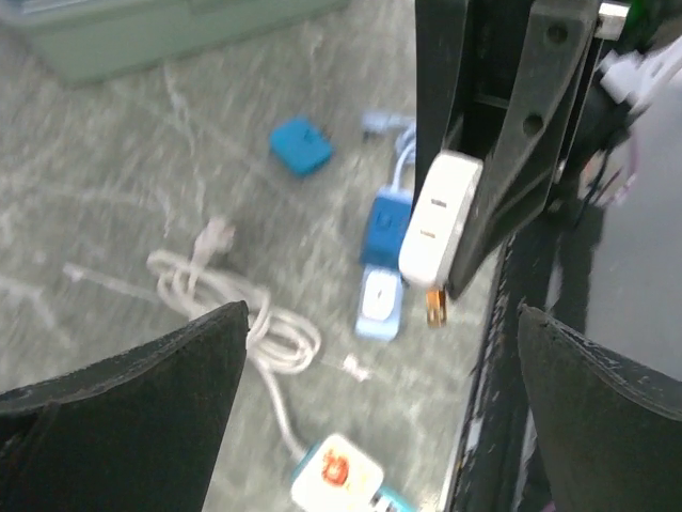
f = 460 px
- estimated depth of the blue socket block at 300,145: 21.7 in
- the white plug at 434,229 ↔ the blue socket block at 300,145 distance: 16.3 in
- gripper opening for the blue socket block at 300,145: 2.8 in
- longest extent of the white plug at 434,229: 2.2 in
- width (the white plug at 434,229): 0.8 in
